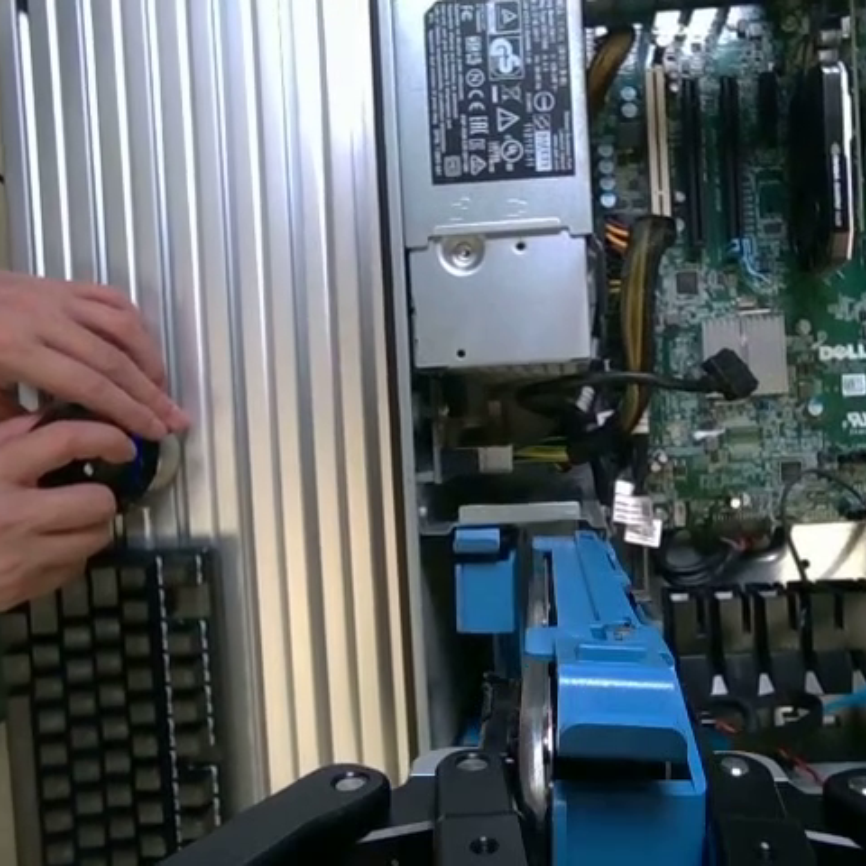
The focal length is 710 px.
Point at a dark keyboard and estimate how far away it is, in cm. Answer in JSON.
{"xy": [114, 749], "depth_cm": 40.2}
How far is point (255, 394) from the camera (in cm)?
43.1
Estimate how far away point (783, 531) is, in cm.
39.5
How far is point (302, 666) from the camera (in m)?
0.43
